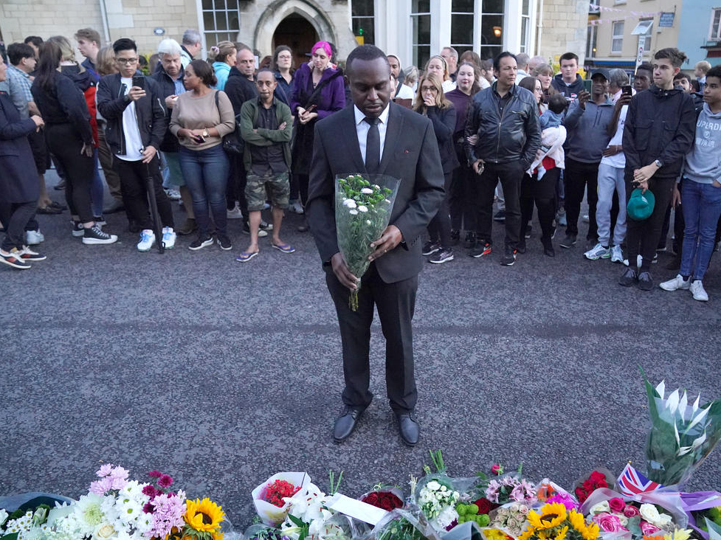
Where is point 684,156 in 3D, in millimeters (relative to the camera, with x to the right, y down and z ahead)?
(3105, -1085, 5447)

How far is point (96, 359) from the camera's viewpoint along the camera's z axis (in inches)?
175

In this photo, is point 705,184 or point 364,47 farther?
point 705,184

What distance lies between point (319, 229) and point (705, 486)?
2.49 meters

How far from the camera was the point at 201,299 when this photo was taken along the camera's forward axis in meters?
5.53

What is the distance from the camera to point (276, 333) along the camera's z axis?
4826 millimetres

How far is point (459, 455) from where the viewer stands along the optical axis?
3313 millimetres

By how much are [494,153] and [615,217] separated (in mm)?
1937

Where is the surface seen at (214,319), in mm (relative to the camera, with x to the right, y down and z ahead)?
(-1309, 447, 5100)

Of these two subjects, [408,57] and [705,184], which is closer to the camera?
[705,184]

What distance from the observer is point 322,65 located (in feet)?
22.9

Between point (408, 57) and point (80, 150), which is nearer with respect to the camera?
point (80, 150)

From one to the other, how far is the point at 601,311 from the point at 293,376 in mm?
2929

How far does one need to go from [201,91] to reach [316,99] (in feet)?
4.66

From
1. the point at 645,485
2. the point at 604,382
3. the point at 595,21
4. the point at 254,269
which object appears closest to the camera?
the point at 645,485

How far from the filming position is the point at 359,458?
330 centimetres

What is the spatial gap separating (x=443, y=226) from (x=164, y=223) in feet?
11.4

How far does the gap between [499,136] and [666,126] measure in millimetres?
1529

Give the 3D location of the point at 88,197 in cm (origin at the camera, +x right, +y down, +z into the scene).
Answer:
(-334, -89, 699)

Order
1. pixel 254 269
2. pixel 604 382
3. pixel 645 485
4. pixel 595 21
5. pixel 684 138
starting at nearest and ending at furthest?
pixel 645 485 → pixel 604 382 → pixel 684 138 → pixel 254 269 → pixel 595 21

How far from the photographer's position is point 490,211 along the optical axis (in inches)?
258

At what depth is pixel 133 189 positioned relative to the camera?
681 cm

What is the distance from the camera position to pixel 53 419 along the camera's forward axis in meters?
3.71
